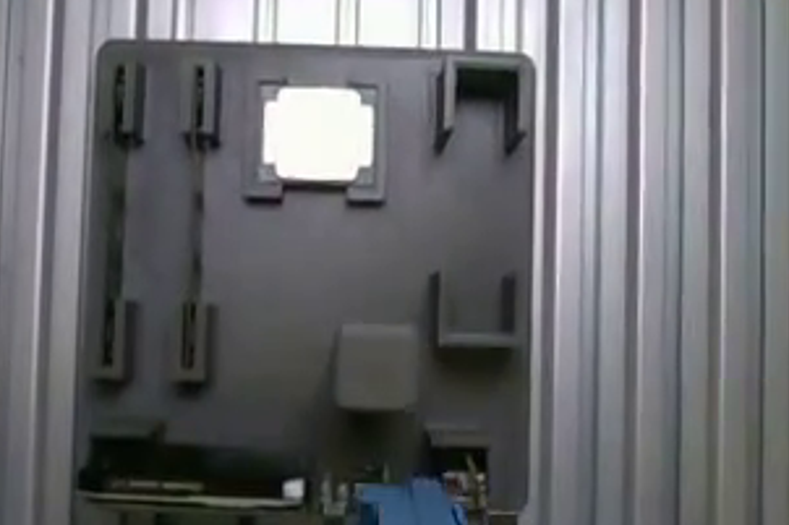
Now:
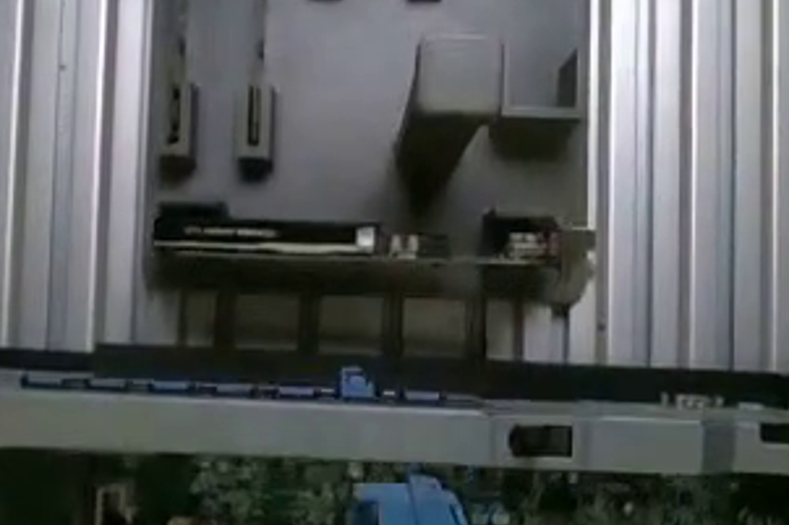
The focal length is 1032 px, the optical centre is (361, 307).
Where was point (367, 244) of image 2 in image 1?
[295, 496]
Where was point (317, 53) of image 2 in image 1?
[255, 266]
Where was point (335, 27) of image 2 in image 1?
[274, 239]
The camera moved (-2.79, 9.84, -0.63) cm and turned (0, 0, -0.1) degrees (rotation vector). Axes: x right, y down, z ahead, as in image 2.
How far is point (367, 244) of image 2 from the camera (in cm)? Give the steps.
Match in image 1: (295, 496)
Lens distortion: small
Without the rotation = (295, 496) rotated by (0, 0, 0.1) degrees = (295, 496)
Parallax in y = 496 − 244 = 252 px
Pixels from centre = 496 − 307 = 189 px
Depth = (focal length × move down − pixels from centre × move ahead) / parallax = (1032 × 9.84 − 189 × (-0.63)) / 252 = (10154.88 − (-119.07)) / 252 = 10273.95 / 252 = 40.8 cm
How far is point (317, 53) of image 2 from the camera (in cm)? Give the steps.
Match in image 1: (255, 266)
Lens distortion: small
Without the rotation = (255, 266) rotated by (0, 0, 0.1) degrees = (255, 266)
Parallax in y = 266 − 53 = 213 px
Pixels from centre = 266 − 307 = -41 px
Depth = (focal length × move down − pixels from centre × move ahead) / parallax = (1032 × 9.84 − (-41) × (-0.63)) / 213 = (10154.88 − 25.83) / 213 = 10129.05 / 213 = 47.6 cm
